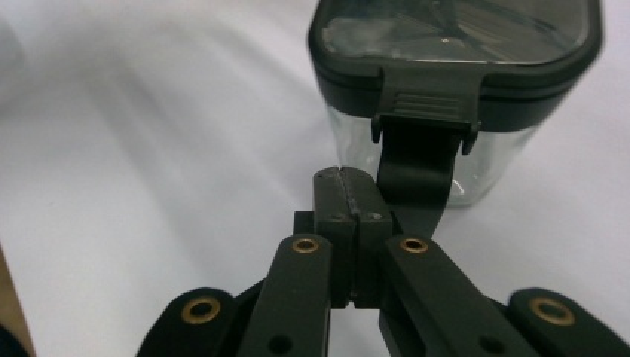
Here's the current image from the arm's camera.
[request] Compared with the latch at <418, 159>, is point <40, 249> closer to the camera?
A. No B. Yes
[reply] A.
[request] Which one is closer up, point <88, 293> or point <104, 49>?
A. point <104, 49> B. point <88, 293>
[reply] B.
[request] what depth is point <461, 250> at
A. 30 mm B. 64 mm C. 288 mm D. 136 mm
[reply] D.
